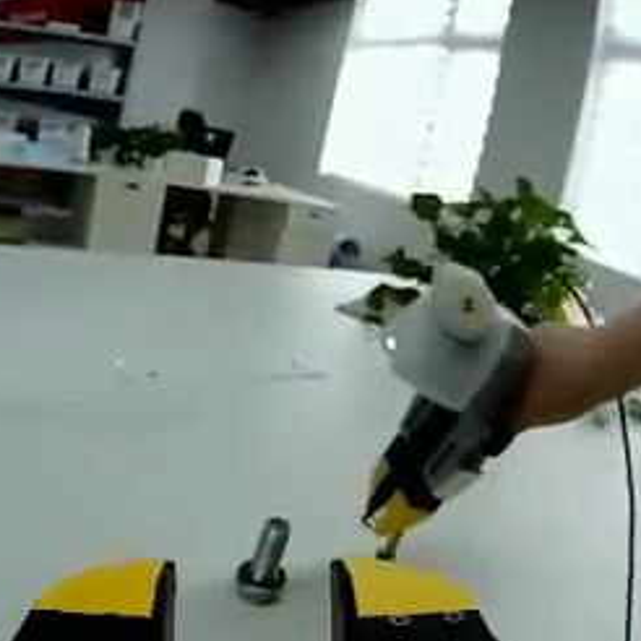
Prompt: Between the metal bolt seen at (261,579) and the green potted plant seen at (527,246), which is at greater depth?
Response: green potted plant

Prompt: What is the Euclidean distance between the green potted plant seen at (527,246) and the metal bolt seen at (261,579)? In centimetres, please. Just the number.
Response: 91

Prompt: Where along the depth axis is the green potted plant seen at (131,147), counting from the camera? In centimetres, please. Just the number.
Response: 352

